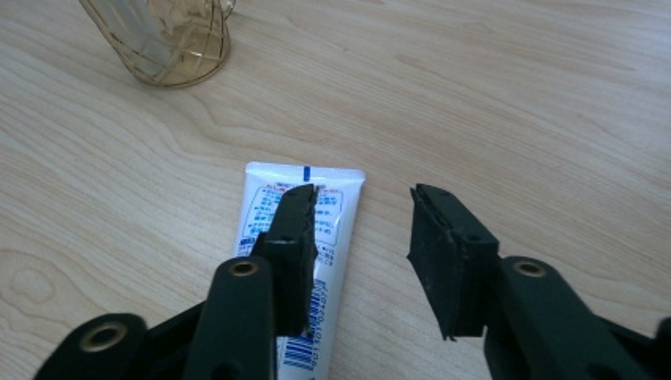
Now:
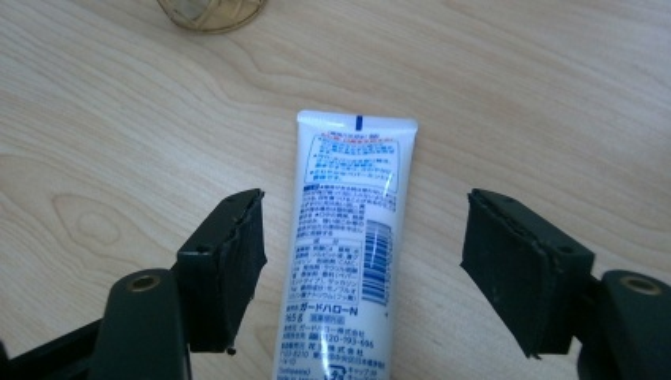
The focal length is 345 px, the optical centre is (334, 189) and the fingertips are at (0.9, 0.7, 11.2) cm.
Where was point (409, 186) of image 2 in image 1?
[353, 236]
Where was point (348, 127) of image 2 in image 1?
[296, 178]
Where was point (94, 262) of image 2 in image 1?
[21, 322]
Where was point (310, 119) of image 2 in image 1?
[258, 170]
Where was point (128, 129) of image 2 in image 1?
[80, 181]
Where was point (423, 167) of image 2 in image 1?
[370, 217]
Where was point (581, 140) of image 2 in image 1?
[530, 187]
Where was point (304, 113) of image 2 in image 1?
[253, 164]
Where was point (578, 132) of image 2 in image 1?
[527, 179]
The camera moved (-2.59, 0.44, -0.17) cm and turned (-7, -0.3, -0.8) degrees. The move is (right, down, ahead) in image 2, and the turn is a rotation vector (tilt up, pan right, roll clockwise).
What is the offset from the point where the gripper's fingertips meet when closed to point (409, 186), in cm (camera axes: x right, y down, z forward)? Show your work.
Match in image 1: (353, 236)
Lens distortion: small
With the camera's turn undone = (353, 236) rotated by (7, 0.3, 0.8) degrees = (354, 194)
Disparity in x = 354 - 409 = -55 px
Pixels from centre = 354 - 334 = 20 px
Depth = (focal length * move right - pixels from centre * move ahead) / disparity = (345 * (-2.59) - 20 * (-0.17)) / (-55) = (-893.55 - (-3.4)) / (-55) = -890.15 / (-55) = 16.2 cm
Right of the camera = (x - centre x) * depth / focal length = (409 - 334) * 16.2 / 345 = 3.5 cm
Down from the camera = (y - centre y) * depth / focal length = (186 - 189) * 16.2 / 345 = -0.1 cm
From the fingertips = (right, down, depth) - fingertips = (3.5, -0.1, 16.2) - (0.9, 0.7, 11.2) = (2.6, -0.8, 5.0) cm
Between the fingers? no
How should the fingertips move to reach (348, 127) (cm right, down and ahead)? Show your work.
Match in image 1: (296, 178)
Lens distortion: small
With the camera's turn undone = (296, 178) rotated by (7, 0.3, 0.8) degrees = (298, 135)
Disparity in x = 298 - 348 = -50 px
Pixels from centre = 298 - 334 = -36 px
Depth = (focal length * move right - pixels from centre * move ahead) / disparity = (345 * (-2.59) - (-36) * (-0.17)) / (-50) = (-893.55 - 6.12) / (-50) = -899.67 / (-50) = 18.0 cm
Right of the camera = (x - centre x) * depth / focal length = (348 - 334) * 18.0 / 345 = 0.7 cm
Down from the camera = (y - centre y) * depth / focal length = (127 - 189) * 18.0 / 345 = -3.2 cm
From the fingertips = (right, down, depth) - fingertips = (0.7, -3.2, 18.0) - (0.9, 0.7, 11.2) = (-0.2, -3.9, 6.8) cm
Between the fingers? no
